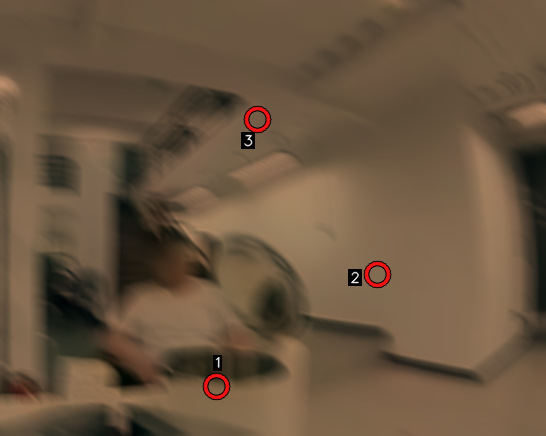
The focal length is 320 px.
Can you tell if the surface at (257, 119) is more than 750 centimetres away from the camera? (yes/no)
no
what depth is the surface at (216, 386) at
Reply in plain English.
The camera is 26 centimetres from the surface at (216, 386).
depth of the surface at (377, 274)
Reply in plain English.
The camera is 399 centimetres from the surface at (377, 274).
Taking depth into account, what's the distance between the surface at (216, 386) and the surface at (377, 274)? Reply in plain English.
Looks like 397 centimetres.
